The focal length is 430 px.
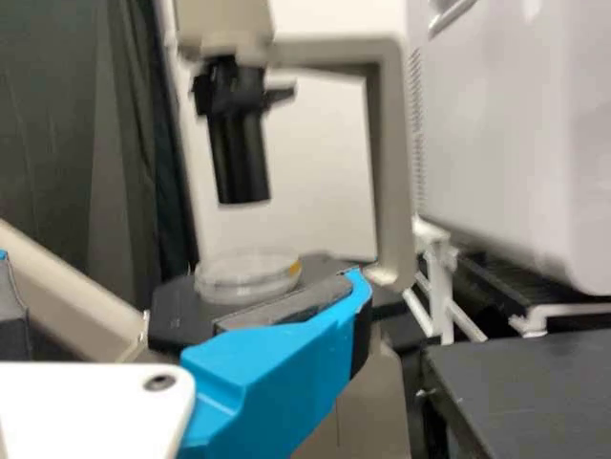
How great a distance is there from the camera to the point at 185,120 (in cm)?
108.3

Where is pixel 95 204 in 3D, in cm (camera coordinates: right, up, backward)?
(-46.3, 5.0, -97.1)

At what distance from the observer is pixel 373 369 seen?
361mm

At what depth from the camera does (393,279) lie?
0.396 m

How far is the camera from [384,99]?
1.221 feet

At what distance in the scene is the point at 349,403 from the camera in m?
0.358

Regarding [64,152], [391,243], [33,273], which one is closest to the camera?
[33,273]

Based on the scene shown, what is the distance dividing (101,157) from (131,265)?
266mm

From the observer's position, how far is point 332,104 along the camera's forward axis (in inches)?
41.44

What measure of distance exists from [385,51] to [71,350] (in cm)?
33.8

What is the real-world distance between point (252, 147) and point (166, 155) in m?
0.827

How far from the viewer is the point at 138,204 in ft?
3.536

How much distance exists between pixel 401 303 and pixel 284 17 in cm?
85.3

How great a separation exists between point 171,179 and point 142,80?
245 mm

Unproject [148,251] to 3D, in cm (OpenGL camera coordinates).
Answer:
(-39.7, -6.6, -111.3)

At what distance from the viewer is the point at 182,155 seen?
3.578ft

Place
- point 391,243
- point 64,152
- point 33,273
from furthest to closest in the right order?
point 64,152 → point 391,243 → point 33,273

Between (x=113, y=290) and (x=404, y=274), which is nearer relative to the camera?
(x=404, y=274)

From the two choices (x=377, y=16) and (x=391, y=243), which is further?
(x=377, y=16)

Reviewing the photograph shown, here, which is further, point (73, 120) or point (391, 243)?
point (73, 120)

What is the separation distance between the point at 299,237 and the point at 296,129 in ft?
0.898

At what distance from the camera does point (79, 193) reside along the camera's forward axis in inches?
36.96

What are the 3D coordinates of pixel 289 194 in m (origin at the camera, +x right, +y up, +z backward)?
(-0.032, 0.081, -1.093)
